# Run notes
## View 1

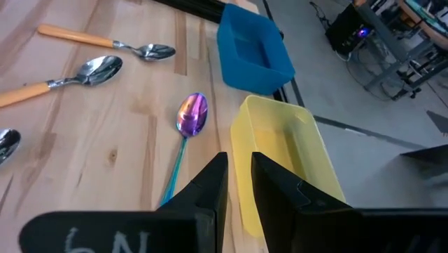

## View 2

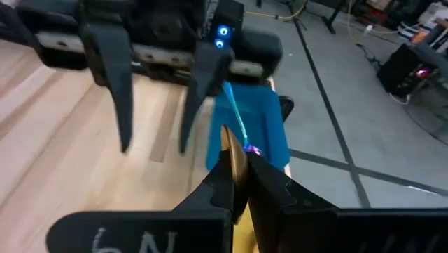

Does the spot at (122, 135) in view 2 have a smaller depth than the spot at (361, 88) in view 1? Yep
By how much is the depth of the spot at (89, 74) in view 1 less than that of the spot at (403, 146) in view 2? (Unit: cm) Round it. 182 centimeters
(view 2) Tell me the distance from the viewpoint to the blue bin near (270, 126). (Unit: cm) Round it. 45 centimeters
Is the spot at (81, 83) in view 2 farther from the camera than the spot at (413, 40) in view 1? Nope
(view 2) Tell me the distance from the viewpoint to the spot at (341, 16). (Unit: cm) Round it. 448 centimeters
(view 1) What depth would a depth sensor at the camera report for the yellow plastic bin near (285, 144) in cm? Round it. 40 centimeters
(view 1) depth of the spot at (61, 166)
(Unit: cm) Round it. 24 centimeters
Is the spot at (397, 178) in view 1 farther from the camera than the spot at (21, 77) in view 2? Yep
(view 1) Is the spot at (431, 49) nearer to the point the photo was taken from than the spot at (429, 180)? Nope
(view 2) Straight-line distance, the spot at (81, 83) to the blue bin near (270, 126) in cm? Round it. 37 centimeters
